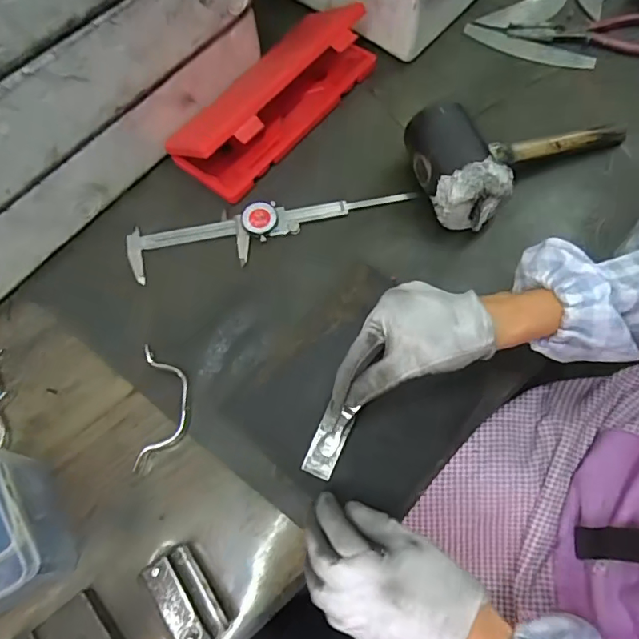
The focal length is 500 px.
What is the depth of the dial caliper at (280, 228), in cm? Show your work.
Edges: (126, 253), (416, 196)
True span ≈ 31.0 cm
Span in pixels = √((416 - 126)² + (253 - 196)²) = 296 px
Distance = focal length × true span / span in pixels = 500 × 31.0 / 296 = 52.4 cm
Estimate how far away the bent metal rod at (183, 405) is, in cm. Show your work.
Edges: (148, 344), (137, 473)
True span ≈ 11.7 cm
Span in pixels = √((148 - 137)² + (473 - 344)²) = 129 px
Distance = focal length × true span / span in pixels = 500 × 11.7 / 129 = 45.3 cm
